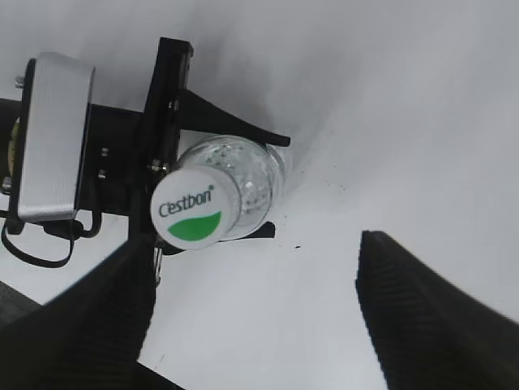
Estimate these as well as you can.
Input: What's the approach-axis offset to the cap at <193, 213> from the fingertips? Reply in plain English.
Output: The cap at <193, 213> lies ahead of the gripper tips, along the gripper axis, by 3.2 cm.
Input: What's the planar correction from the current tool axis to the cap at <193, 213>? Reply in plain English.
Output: To center the cap at <193, 213> on the tool axis, the gripper moves 2.3 cm left and 0.0 cm up.
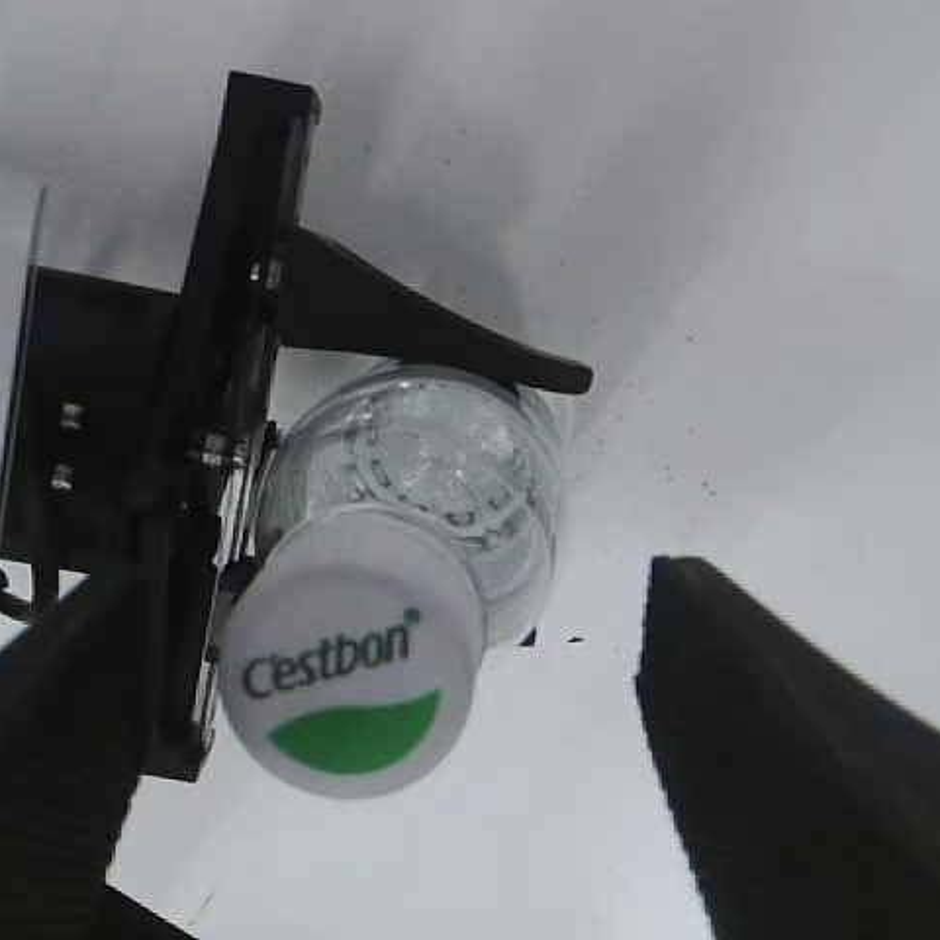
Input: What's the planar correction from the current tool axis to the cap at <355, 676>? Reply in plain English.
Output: To center the cap at <355, 676> on the tool axis, the gripper moves 0.5 cm left and 0.0 cm down.
